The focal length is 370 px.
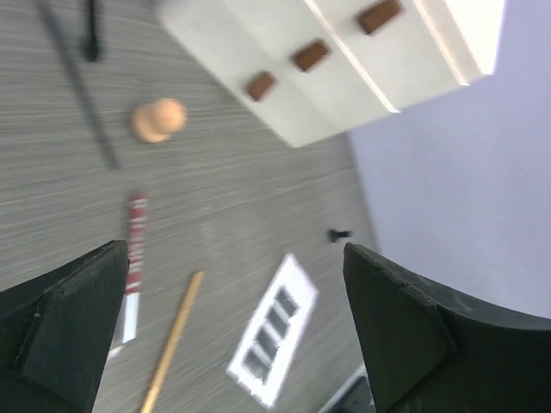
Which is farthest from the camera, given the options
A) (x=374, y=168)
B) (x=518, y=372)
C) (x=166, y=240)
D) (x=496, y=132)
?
(x=374, y=168)

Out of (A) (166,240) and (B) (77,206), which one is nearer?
(B) (77,206)

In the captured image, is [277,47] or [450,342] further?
[277,47]

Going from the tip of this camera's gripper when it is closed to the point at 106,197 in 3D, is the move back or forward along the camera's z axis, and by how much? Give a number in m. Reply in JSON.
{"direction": "forward", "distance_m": 0.174}

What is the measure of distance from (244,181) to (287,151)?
10.7 cm

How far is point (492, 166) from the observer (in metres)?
0.614

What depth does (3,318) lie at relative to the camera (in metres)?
0.068

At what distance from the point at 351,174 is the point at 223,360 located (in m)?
0.412

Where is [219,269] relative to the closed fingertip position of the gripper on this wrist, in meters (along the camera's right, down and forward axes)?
(-0.046, 0.051, 0.257)

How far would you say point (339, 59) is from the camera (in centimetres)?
40.0

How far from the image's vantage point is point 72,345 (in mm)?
94

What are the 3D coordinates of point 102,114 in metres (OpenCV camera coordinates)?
(-0.162, -0.086, 0.334)

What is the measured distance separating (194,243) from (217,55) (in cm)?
21.6

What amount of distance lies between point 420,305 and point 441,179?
2.060 feet

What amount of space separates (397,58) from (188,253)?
0.292 m

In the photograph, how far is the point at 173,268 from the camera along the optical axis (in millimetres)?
361

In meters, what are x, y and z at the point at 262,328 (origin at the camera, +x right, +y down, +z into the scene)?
(-0.016, 0.143, 0.436)

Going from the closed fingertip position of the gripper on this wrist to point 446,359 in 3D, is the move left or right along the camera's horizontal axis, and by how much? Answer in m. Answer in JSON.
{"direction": "right", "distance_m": 0.051}

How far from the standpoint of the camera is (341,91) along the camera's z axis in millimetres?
436

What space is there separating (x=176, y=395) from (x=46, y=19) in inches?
14.21

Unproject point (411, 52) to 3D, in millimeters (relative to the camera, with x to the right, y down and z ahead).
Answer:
(134, -153, 382)

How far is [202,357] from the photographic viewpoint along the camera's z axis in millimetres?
368

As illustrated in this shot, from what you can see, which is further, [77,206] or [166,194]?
[166,194]

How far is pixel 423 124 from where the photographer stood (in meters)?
0.661

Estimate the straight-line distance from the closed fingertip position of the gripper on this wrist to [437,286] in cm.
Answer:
7.5

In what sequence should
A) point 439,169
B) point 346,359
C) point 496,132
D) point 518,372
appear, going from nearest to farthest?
point 518,372 → point 346,359 → point 496,132 → point 439,169

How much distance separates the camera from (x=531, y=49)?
56.0 cm
